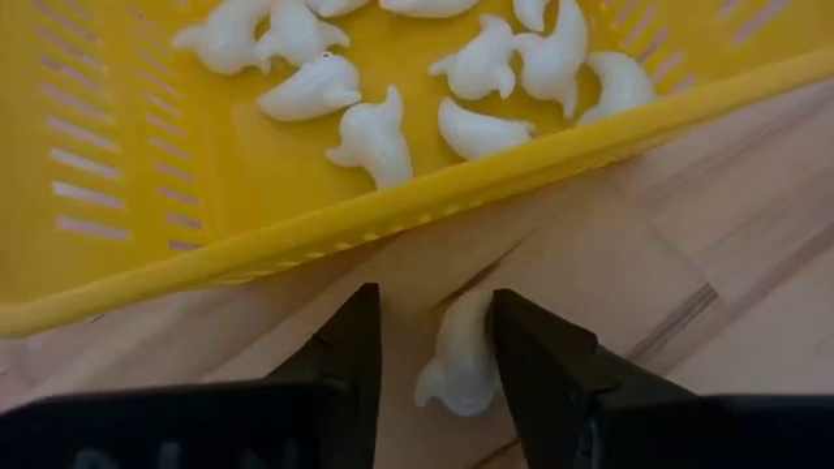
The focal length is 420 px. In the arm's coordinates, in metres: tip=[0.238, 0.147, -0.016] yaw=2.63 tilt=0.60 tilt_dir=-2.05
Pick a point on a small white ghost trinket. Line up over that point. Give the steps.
Small white ghost trinket: at (456, 355)
Spot straight below the gripper: (458, 311)
Gap right in the picture ~ -0.001 m
Gap up in the picture ~ -0.011 m
Picture right, in the arm's axes = (cos(yaw), sin(yaw)) = (cos(2.63), sin(2.63)) = (-0.872, 0.490)
Picture up, in the arm's axes = (-sin(yaw), cos(yaw)) = (-0.490, -0.872)
Move = gap right * picture right + gap up * picture up = -0.001 * (-0.872, 0.490) + (-0.011) * (-0.490, -0.872) = (0.006, 0.009) m
Goal = tip + move = (0.238, 0.147) + (0.006, 0.009) = (0.244, 0.156) m
Length of the move = sqrt(0.006**2 + 0.009**2) = 0.011 m
Already lined up (within 0.02 m)? 0.011 < 0.02, so yes
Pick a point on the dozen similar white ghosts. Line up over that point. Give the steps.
Dozen similar white ghosts: at (372, 134)
Spot straight below the gripper: (458, 311)
Gap right in the picture ~ -0.021 m
Gap up in the picture ~ 0.041 m
Picture right, in the arm's axes = (cos(yaw), sin(yaw)) = (cos(2.63), sin(2.63)) = (-0.872, 0.490)
Picture up, in the arm's axes = (-sin(yaw), cos(yaw)) = (-0.490, -0.872)
Move = gap right * picture right + gap up * picture up = -0.021 * (-0.872, 0.490) + 0.041 * (-0.490, -0.872) = (-0.002, -0.046) m
Goal = tip + move = (0.238, 0.147) + (-0.002, -0.046) = (0.236, 0.101) m
Length of the move = sqrt((-0.002)**2 + (-0.046)**2) = 0.046 m
Already lined up (within 0.02 m)? 0.046 >= 0.02, so no
